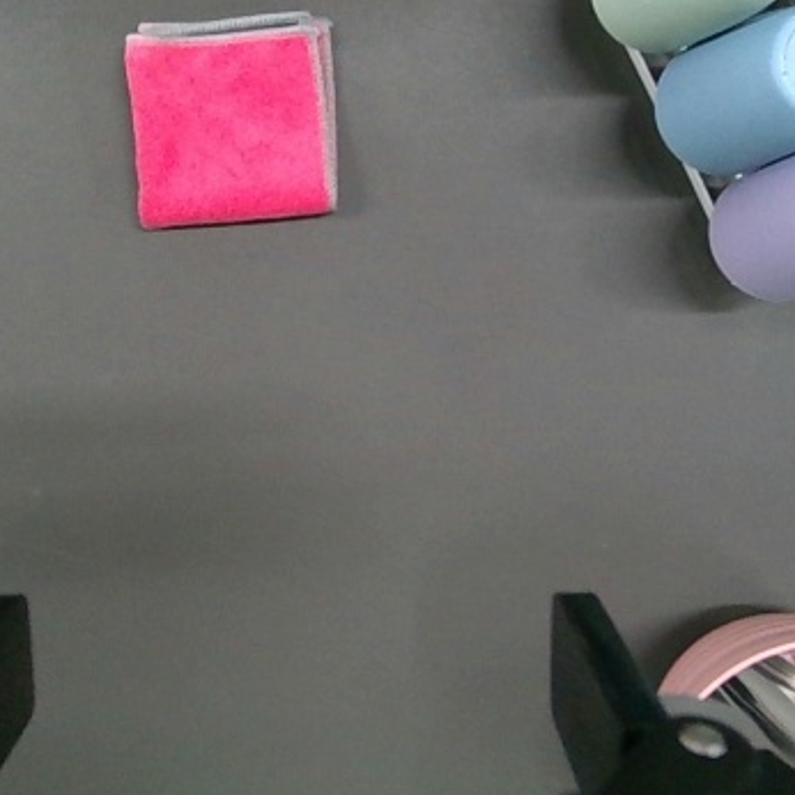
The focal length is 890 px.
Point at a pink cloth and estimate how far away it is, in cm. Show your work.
Location: (230, 106)
Edge pixels: (225, 22), (241, 221)
Apparent span = √((241 - 225)² + (221 - 22)²) = 200 px
Actual span ≈ 12.2 cm
Distance from the camera = focal length · actual span / apparent span = 890 · 12.2 / 200 = 54.3 cm
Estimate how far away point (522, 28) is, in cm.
54.6
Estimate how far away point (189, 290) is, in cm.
57.4
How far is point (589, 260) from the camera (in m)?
0.568
